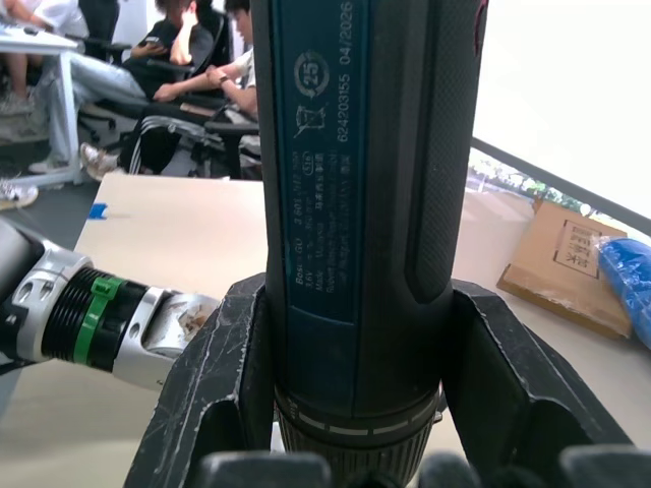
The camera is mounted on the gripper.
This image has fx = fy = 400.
When you look at this picture and think about how far things are from the camera, which would you say is nearer, the spot at pixel (525,155) or the spot at pixel (314,162)?
the spot at pixel (314,162)
When you look at this picture and think about how far things are from the camera, which would you say is nearer, the spot at pixel (238,298) or the spot at pixel (125,222)?
the spot at pixel (238,298)
When you look at this picture and think about how far things are from the camera, which would you say is nearer, the spot at pixel (397,47) or the spot at pixel (364,467)?
the spot at pixel (397,47)
